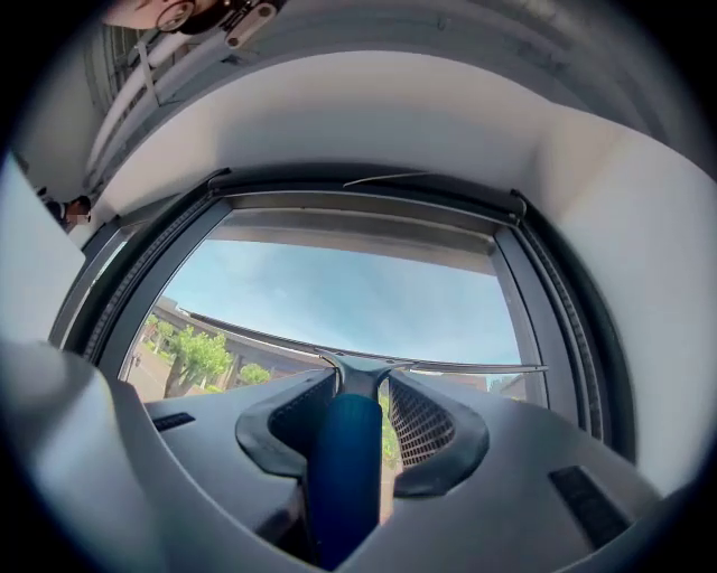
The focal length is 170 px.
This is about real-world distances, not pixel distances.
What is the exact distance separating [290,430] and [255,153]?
0.622 m

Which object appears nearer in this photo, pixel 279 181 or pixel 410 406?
pixel 410 406

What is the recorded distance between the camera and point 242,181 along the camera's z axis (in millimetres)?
331

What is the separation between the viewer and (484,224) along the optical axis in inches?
13.44

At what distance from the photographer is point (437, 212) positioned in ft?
1.149

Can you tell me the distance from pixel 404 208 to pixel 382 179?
9.1 centimetres

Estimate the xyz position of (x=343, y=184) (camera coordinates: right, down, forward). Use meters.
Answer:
(-0.039, -0.209, 0.307)

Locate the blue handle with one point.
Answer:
[344, 470]

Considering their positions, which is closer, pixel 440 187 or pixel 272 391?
pixel 272 391

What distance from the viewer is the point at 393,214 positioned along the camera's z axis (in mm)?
389

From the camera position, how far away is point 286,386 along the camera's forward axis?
2.71 inches

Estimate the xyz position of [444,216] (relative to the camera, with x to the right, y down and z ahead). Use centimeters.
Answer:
(19.1, -16.8, 35.8)

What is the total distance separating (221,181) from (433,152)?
1.833 feet

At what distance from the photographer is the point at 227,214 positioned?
415 mm

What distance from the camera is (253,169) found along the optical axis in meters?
0.410

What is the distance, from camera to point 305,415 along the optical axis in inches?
2.66

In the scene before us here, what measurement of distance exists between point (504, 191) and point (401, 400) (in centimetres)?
55.9

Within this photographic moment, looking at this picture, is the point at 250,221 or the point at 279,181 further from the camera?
the point at 250,221
